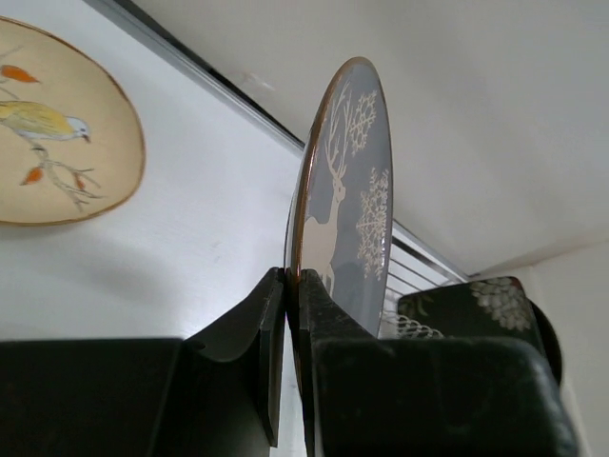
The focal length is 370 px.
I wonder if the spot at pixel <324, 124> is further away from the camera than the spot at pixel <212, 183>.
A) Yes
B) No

B

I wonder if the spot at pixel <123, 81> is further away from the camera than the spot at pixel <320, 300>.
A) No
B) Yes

B

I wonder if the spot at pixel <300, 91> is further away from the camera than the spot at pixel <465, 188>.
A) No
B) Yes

A

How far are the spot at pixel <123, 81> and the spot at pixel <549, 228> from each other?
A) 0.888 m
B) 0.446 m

A

